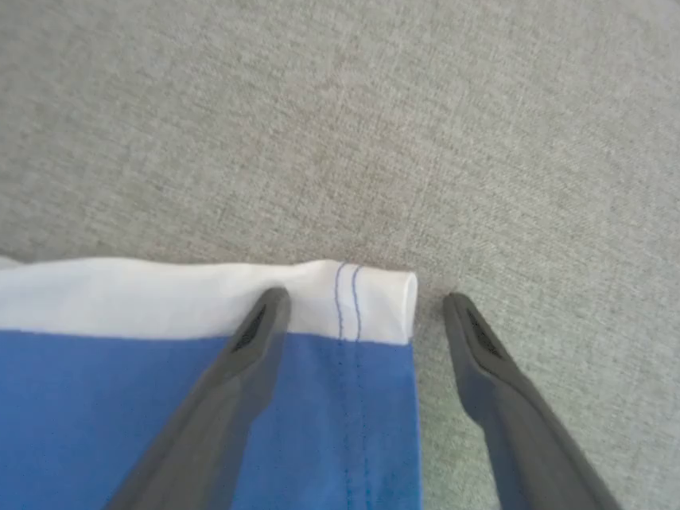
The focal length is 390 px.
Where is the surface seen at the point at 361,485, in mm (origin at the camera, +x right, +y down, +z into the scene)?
(6, 58, 98)

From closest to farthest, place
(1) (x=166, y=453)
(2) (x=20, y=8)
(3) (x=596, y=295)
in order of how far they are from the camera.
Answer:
1. (1) (x=166, y=453)
2. (2) (x=20, y=8)
3. (3) (x=596, y=295)

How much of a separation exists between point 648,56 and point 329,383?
14.5 centimetres

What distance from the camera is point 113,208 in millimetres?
92

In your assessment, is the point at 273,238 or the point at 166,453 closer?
the point at 166,453

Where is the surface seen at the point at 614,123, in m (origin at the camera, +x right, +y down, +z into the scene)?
(0.085, -0.041, 0.119)

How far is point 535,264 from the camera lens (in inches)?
4.30

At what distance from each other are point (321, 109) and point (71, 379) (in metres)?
0.09

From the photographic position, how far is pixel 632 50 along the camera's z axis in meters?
0.12

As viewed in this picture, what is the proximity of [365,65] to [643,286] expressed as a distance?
0.344 ft

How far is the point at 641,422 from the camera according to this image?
11.2 centimetres

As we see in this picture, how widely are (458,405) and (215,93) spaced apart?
0.10m

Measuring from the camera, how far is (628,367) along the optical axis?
0.11 metres

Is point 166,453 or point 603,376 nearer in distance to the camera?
point 166,453

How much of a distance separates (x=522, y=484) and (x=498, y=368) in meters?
0.02

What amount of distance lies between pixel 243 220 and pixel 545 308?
0.280 ft

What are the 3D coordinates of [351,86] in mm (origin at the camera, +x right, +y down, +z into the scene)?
(3, -44, 104)

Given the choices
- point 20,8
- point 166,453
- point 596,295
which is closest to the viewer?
point 166,453

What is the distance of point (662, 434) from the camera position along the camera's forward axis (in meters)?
0.11

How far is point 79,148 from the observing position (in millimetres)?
91

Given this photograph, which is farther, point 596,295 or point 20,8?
point 596,295

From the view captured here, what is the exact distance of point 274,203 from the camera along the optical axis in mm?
98

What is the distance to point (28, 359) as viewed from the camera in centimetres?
8.9
